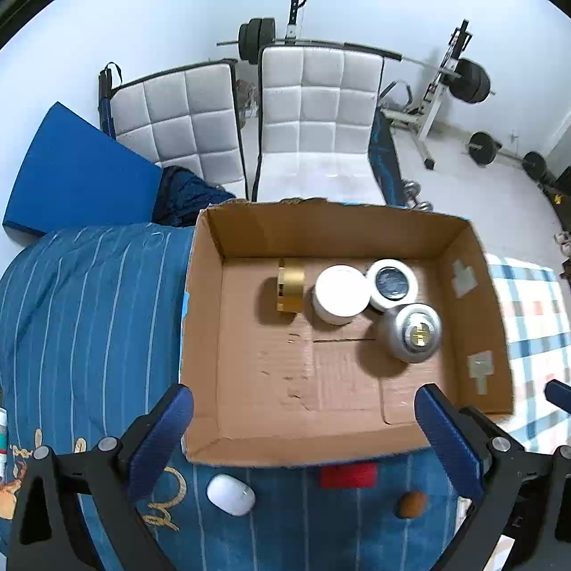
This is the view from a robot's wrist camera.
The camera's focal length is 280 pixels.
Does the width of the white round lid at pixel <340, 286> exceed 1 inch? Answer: Yes
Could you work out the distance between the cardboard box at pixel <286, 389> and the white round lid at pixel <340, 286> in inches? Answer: Close to 6 inches.
